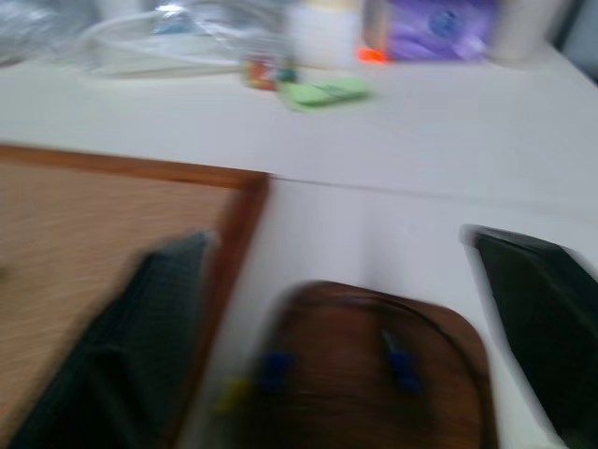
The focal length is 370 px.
Prompt: Is the camera more than 65 cm away from the surface at (366,42)?
Options: No | Yes
Response: No

Prompt: which is deeper the surface at (349,64) or the surface at (470,386)
Options: the surface at (349,64) | the surface at (470,386)
Response: the surface at (349,64)

Prompt: How much is the distance from the surface at (239,169) to the surface at (30,50)?
Options: 36.1 cm | 57.4 cm | 91.2 cm
Response: 36.1 cm

Prompt: How far apart, point to point, are the surface at (349,64) and the surface at (333,400)?
Options: 24.1 cm | 39.6 cm
Response: 39.6 cm

Prompt: In three-dimensional space, how far apart are the surface at (366,42) and the surface at (28,336)?
Options: 83.3 cm | 43.1 cm | 311.0 cm | 161.0 cm
Response: 43.1 cm

Prompt: Checking: how far is the surface at (333,400) from my camera right now?
Options: 21.0 cm | 32.4 cm | 13.6 cm
Response: 13.6 cm

Prompt: Say which is nearer to the lens: the surface at (28,336) or the surface at (239,169).
Options: the surface at (28,336) | the surface at (239,169)
Response: the surface at (28,336)

Prompt: What's the distance from my viewpoint to the surface at (30,50)?
Options: 168.6 cm | 84.3 cm | 42.2 cm
Response: 42.2 cm

